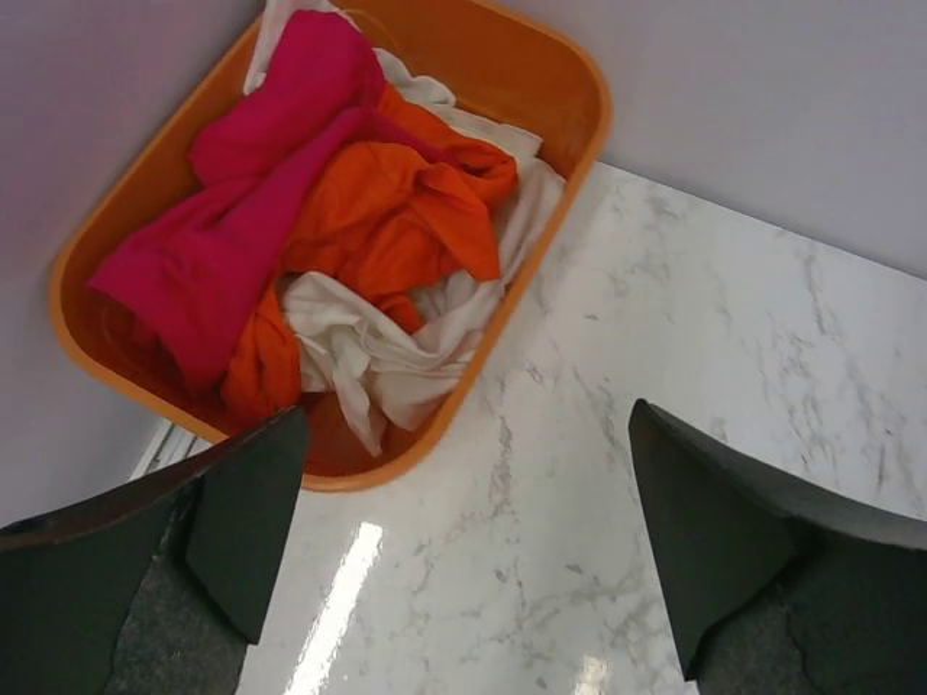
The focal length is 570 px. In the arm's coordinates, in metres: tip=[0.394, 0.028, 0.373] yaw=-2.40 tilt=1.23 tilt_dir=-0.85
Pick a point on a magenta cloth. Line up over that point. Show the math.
Magenta cloth: at (191, 274)
Going straight down, the gripper lands at: (446, 516)
Gap right in the image: about -0.174 m
Gap up in the image: about 0.143 m
Image right, in the arm's axes = (cos(yaw), sin(yaw)) = (cos(-2.40), sin(-2.40)) = (-0.737, -0.675)
Image up, in the arm's axes = (-sin(yaw), cos(yaw)) = (0.675, -0.737)
Move = gap right * image right + gap up * image up = -0.174 * (-0.737, -0.675) + 0.143 * (0.675, -0.737) = (0.225, 0.012) m
Goal = tip + move = (0.394, 0.028) + (0.225, 0.012) = (0.619, 0.040) m
Length of the move = sqrt(0.225^2 + 0.012^2) = 0.225 m
Already lined up (within 0.02 m)? 0.225 >= 0.02, so no
